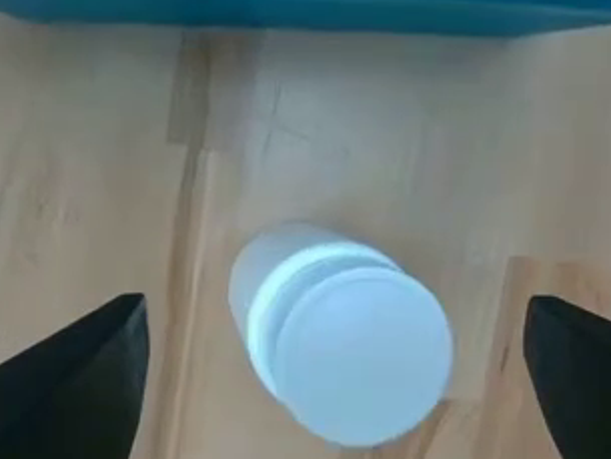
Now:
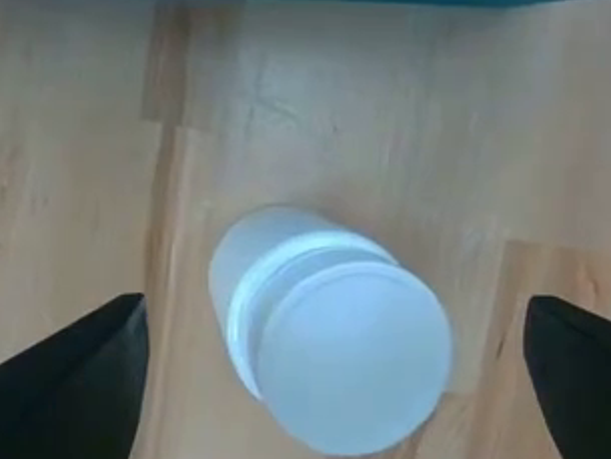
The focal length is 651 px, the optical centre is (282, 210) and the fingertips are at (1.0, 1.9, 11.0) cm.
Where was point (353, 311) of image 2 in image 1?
[360, 313]
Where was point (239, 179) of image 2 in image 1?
[256, 197]
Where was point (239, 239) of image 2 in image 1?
[256, 251]
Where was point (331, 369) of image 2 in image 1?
[341, 365]
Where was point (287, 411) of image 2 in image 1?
[303, 410]
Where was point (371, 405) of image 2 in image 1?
[377, 398]
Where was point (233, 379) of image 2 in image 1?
[253, 381]
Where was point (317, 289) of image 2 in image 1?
[327, 294]
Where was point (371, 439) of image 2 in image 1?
[379, 426]
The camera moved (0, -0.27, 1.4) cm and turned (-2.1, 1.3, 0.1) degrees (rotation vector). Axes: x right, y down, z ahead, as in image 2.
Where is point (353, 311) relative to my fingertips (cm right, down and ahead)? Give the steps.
In image 1: (360, 313)
Lens distortion: small
Corrected for the turn = (360, 313) rotated by (2.1, -1.3, -0.1) degrees = (345, 288)
Disparity in y = 288 - 311 = -23 px
Pixels from centre = 288 - 210 = 78 px
Depth = (focal length * move down - pixels from centre * move ahead) / disparity = (651 * (-0.27) - 78 * 1.4) / (-23) = (-175.77 - 109.2) / (-23) = -284.97 / (-23) = 12.4 cm
Right of the camera = (x - centre x) * depth / focal length = (353 - 282) * 12.4 / 651 = 1.4 cm
Down from the camera = (y - centre y) * depth / focal length = (311 - 210) * 12.4 / 651 = 1.9 cm
Offset = (right, down, depth) - fingertips = (1.4, 1.9, 12.4) - (1.0, 1.9, 11.0) = (0.4, 0.0, 1.4) cm
If I closed now, would that point be between the fingertips? maybe
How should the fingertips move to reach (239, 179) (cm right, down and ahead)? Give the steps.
In image 1: (256, 197)
Lens distortion: small
Corrected for the turn = (256, 197) rotated by (2.1, -1.3, -0.1) degrees = (241, 173)
Disparity in y = 173 - 179 = -6 px, too small to triangulate
Depth ≈ 19.3 cm
Right of the camera = (x - centre x) * depth / focal length = (239 - 282) * 19.3 / 651 = -1.3 cm
Down from the camera = (y - centre y) * depth / focal length = (179 - 210) * 19.3 / 651 = -0.9 cm
Offset = (right, down, depth) - fingertips = (-1.3, -0.9, 19.3) - (1.0, 1.9, 11.0) = (-2.3, -2.8, 8.3) cm
If I closed now, would that point be between the fingertips? no
